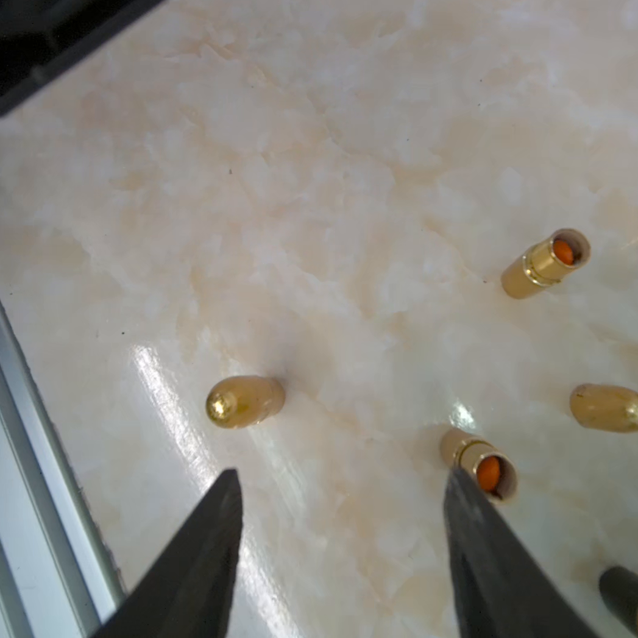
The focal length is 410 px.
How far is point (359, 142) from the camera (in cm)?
25.1
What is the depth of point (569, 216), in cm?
23.0
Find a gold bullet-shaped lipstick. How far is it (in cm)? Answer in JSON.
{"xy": [556, 257], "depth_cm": 16.6}
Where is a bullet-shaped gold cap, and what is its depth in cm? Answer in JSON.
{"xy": [604, 407], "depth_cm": 18.0}
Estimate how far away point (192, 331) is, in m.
0.226
